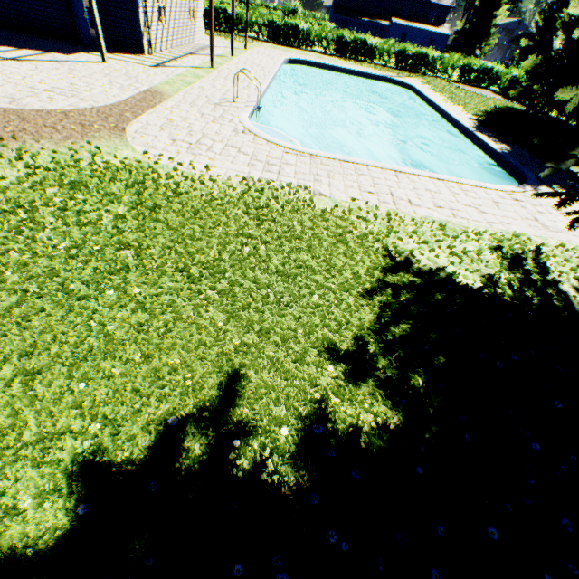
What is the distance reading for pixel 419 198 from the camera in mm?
7090

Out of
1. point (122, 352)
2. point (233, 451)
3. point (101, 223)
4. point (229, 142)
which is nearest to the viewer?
point (233, 451)

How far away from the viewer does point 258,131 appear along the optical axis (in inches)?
338

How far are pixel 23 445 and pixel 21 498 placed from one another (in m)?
0.39

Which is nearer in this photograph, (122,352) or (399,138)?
(122,352)

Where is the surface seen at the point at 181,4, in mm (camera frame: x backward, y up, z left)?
(-16812, 16524, 6278)

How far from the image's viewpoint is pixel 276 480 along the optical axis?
2.45 meters

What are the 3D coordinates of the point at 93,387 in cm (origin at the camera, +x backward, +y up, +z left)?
(-270, -91, 182)

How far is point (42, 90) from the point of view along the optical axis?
27.0 ft

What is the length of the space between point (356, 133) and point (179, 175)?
58.3 feet

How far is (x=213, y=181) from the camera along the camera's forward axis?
5.93m

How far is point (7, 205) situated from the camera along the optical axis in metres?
4.40

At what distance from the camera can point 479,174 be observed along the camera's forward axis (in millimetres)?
12539

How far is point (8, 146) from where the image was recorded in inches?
223

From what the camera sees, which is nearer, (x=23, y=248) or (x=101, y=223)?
(x=23, y=248)

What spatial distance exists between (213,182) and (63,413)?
4747mm

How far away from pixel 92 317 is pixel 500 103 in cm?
3035

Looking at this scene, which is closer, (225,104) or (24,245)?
(24,245)

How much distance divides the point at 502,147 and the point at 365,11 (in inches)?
2327

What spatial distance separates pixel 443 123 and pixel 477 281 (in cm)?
1551

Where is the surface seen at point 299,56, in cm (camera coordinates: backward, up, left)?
(-2342, 1885, -84)

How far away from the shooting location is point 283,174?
6.84 meters

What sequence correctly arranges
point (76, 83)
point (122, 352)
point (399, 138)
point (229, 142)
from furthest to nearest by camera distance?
point (399, 138) → point (76, 83) → point (229, 142) → point (122, 352)
